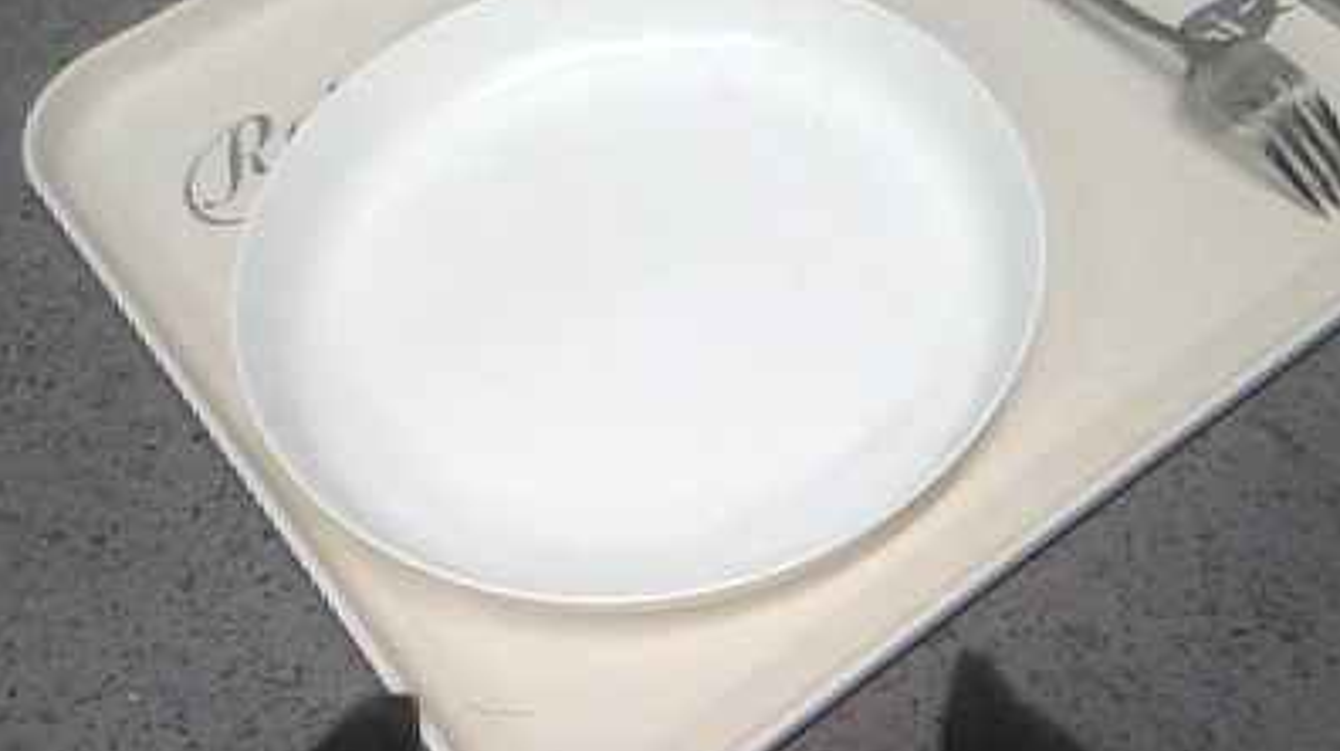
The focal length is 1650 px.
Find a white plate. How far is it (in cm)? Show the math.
Position in the image: (641, 279)
Edges: (238, 284), (1040, 284)
Apparent size = 1040 - 238 = 802 px
Real size ≈ 18.2 cm
Depth = focal length * real size / apparent size = 1650 * 18.2 / 802 = 37.4 cm
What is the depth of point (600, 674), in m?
0.336
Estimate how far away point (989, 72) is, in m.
0.417
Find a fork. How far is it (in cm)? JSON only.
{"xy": [1250, 93], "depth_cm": 38.4}
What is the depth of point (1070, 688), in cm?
32.7
